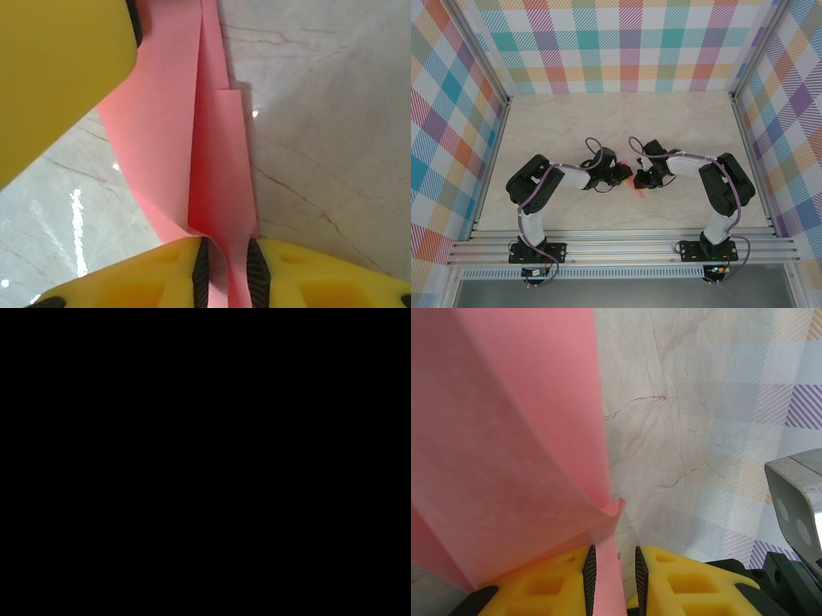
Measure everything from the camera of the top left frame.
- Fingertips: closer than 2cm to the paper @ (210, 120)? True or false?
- false
